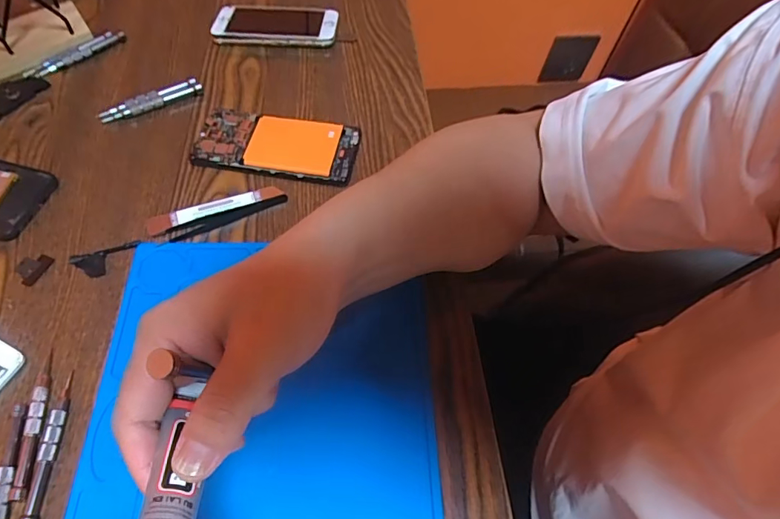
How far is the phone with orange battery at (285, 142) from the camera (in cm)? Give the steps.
Opposite edges: (197, 135), (356, 159)
True size across the view ≈ 14.8 cm
Size in the image = sqrt((356 - 197)^2 + (159 - 135)^2) = 161 px
Focal length ≈ 470 px
Depth = focal length * true size / size in the image = 470 * 14.8 / 161 = 43.2 cm
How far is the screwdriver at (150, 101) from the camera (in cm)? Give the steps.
Opposite edges: (99, 120), (202, 84)
True size across the view ≈ 10.9 cm
Size in the image = sqrt((202 - 99)^2 + (120 - 84)^2) = 109 px
Depth = focal length * true size / size in the image = 470 * 10.9 / 109 = 47.0 cm
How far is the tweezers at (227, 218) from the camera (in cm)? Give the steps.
Opposite edges: (150, 235), (286, 193)
True size across the view ≈ 12.0 cm
Size in the image = sqrt((286 - 150)^2 + (235 - 193)^2) = 142 px
Depth = focal length * true size / size in the image = 470 * 12.0 / 142 = 39.7 cm
